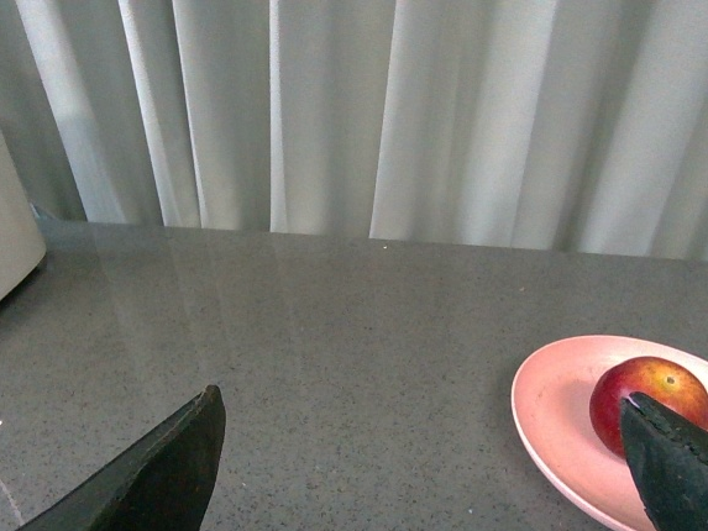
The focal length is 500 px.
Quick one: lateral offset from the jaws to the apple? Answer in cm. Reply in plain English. The side-to-side move that centers the gripper on the apple is 20.7 centimeters right.
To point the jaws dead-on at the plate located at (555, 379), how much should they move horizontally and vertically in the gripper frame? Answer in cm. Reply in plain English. The sideways and vertical offset from the gripper's axis to the plate located at (555, 379) is 16.3 centimeters right and 22.3 centimeters down.
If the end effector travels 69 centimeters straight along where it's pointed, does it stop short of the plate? No
